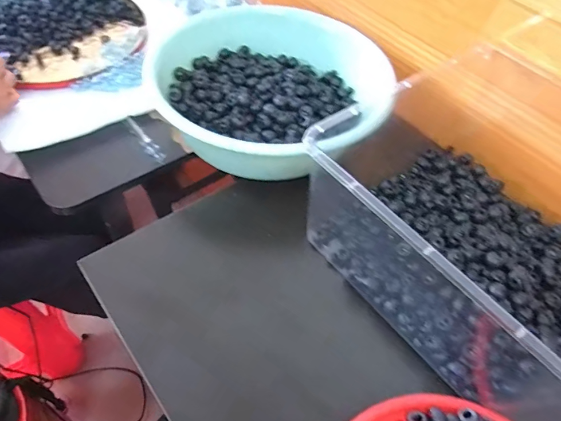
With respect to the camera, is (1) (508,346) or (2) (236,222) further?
(2) (236,222)

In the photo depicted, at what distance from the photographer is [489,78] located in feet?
1.728

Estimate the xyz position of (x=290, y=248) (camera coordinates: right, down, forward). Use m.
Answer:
(0.010, 0.046, 0.466)

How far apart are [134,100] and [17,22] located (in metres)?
0.254

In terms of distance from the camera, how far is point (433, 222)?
487 mm

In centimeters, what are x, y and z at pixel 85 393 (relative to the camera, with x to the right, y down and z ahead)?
(-50.6, 47.3, 94.1)

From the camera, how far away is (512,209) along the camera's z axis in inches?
19.74

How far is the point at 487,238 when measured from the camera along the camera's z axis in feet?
1.503

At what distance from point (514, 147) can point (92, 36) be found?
0.649 metres

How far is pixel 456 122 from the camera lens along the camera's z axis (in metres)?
0.571

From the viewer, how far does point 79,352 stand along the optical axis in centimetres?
100.7

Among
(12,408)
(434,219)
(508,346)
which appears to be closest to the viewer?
(508,346)

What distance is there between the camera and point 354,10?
732 mm

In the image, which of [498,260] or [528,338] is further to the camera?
[498,260]

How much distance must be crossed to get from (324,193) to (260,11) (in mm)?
289

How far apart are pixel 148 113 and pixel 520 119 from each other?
19.06 inches

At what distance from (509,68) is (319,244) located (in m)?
0.300

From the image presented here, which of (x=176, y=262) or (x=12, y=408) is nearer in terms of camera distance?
(x=176, y=262)

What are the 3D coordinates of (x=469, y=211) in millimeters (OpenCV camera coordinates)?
(217, 5, 493)

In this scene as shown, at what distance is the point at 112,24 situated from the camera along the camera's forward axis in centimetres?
69.2

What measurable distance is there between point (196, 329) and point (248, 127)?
0.259 metres

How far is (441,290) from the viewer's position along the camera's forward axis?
417mm

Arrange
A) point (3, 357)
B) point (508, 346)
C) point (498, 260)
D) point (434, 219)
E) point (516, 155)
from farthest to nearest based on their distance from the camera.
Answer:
point (3, 357), point (516, 155), point (434, 219), point (498, 260), point (508, 346)
